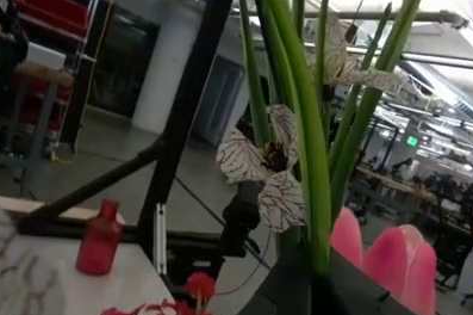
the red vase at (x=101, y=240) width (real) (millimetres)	56
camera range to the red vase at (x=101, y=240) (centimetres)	65.4
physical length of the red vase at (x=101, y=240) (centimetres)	13.3
